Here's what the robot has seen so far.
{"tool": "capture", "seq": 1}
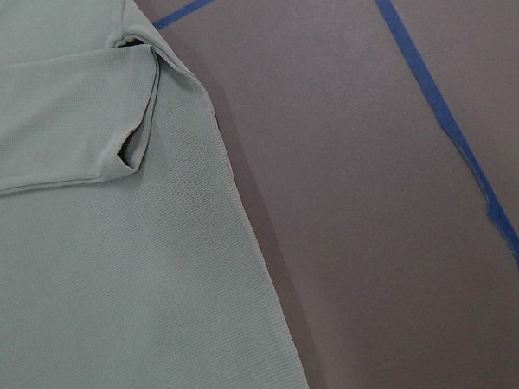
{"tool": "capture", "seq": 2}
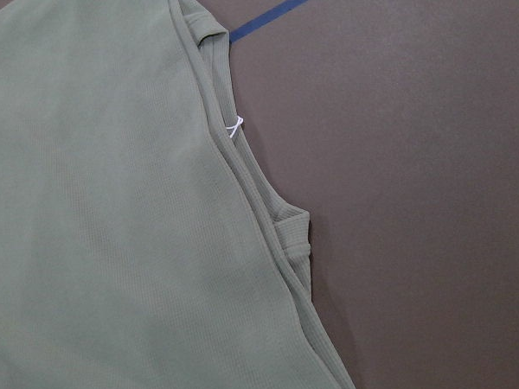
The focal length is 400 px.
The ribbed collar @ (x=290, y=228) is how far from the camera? 25.2 cm
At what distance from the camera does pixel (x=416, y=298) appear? 21.8 cm
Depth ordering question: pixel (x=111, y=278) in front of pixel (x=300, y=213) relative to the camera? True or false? False
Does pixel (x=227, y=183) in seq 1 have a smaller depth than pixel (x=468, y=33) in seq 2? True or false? False
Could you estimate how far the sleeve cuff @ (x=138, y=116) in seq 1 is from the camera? 33.5 cm
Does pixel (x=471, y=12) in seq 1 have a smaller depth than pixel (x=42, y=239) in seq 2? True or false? True
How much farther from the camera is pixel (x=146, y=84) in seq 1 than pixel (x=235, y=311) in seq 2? 9.1 cm
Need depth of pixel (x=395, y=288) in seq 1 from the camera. 24.6 cm
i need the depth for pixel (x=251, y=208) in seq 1 28.9 cm
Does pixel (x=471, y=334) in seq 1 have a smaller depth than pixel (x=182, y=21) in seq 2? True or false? True
